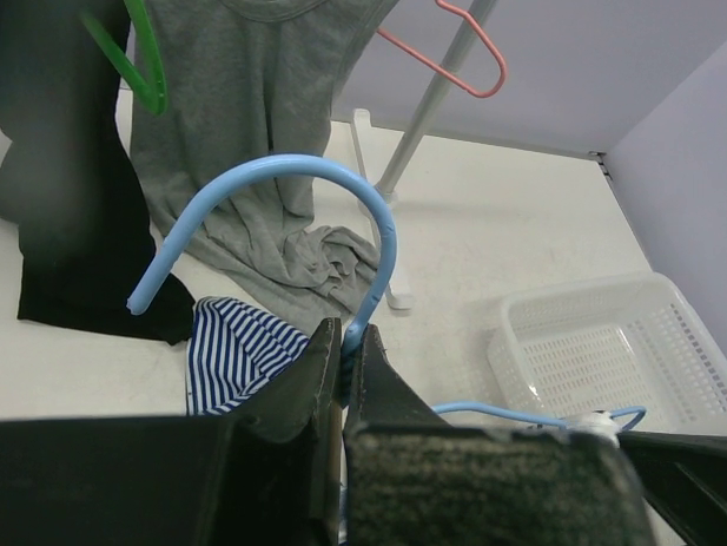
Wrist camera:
- deeper object, the spot at pixel (x=652, y=147) vs the spot at pixel (x=41, y=327): spot at pixel (x=652, y=147)
- straight-line distance the spot at pixel (x=577, y=296) to the spot at pixel (x=692, y=296) (meters): 0.378
- lens-to-spot at pixel (x=692, y=296) distance (meters): 0.852
- nearer item, the spot at pixel (x=655, y=479) vs the spot at pixel (x=577, y=296): spot at pixel (x=655, y=479)
